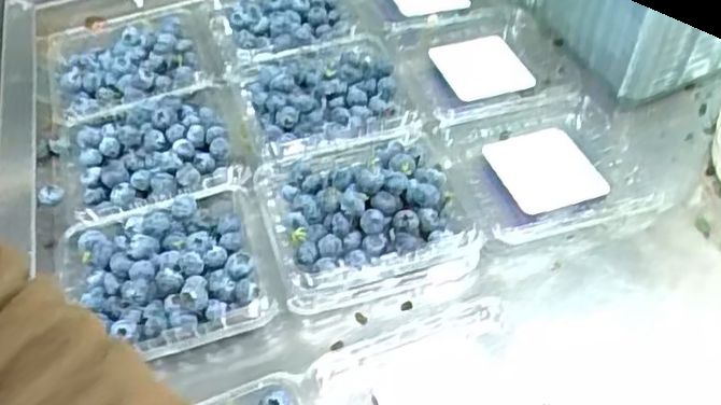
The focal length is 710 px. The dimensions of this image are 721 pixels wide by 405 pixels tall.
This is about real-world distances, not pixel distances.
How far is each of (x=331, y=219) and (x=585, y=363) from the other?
174mm

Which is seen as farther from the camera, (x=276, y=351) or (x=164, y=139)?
(x=164, y=139)

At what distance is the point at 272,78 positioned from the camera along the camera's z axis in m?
0.542

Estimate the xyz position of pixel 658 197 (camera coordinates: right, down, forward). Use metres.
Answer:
(0.198, -0.003, 0.470)

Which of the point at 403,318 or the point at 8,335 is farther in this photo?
the point at 403,318

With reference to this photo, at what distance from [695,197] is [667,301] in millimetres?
87

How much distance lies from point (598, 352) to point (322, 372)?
16.2cm

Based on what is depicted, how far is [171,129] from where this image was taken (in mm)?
502

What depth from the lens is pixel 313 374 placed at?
388mm

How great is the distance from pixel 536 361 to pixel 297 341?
0.145m

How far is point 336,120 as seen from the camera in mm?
527

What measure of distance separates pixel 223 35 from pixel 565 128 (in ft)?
1.007

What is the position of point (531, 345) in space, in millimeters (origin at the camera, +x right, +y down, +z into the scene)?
(101, 84, 417)

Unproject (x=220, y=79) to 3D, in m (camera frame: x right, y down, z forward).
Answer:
(-0.111, -0.097, 0.558)

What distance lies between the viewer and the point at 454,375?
0.406 metres

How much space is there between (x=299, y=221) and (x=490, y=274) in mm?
127

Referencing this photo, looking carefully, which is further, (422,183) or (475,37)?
(475,37)

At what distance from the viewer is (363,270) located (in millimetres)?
424

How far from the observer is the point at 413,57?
605 millimetres

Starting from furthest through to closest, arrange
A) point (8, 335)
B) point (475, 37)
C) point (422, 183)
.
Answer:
point (475, 37) → point (422, 183) → point (8, 335)

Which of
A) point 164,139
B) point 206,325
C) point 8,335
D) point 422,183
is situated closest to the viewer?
point 8,335

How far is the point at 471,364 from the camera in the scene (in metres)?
0.410

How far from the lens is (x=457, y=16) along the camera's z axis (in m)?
0.614
